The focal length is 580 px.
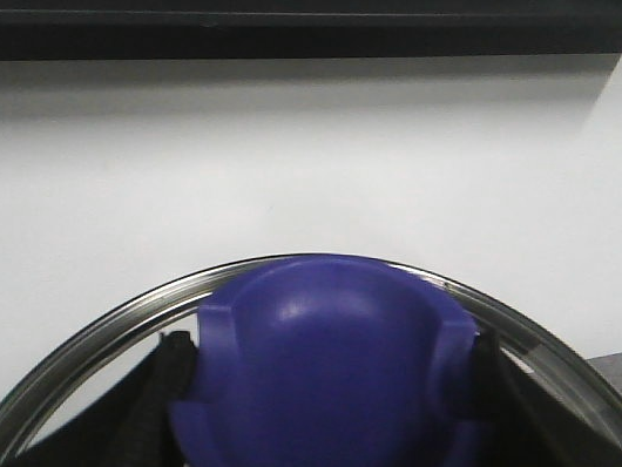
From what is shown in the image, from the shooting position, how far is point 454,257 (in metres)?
0.459

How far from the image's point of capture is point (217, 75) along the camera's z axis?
353 mm

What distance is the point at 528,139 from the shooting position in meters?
0.433

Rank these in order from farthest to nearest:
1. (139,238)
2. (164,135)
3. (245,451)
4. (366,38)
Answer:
1. (139,238)
2. (164,135)
3. (366,38)
4. (245,451)

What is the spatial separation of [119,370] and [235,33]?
21.9cm

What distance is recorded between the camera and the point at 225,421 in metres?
0.106

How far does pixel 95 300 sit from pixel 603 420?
0.362 meters

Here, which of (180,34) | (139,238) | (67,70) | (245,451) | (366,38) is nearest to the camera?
(245,451)

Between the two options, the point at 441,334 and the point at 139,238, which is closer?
the point at 441,334

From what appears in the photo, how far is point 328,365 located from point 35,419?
5.9 centimetres

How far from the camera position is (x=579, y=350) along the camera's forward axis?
0.543 metres

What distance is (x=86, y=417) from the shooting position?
0.278 ft

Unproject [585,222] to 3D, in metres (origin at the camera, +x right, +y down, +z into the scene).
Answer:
(0.229, -0.009, 0.479)

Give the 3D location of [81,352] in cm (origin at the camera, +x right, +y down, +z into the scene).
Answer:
(-6.3, 3.3, 16.5)

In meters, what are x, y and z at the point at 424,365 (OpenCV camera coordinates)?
(0.023, 0.026, 0.116)

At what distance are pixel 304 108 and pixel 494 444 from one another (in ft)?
0.983

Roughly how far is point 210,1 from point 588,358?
475mm

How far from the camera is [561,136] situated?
0.440m

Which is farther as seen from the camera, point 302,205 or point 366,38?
point 302,205

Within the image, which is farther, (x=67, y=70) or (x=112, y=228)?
(x=112, y=228)

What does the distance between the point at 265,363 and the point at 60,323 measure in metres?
0.317

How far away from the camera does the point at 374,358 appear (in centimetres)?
12.3

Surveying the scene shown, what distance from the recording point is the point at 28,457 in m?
0.074
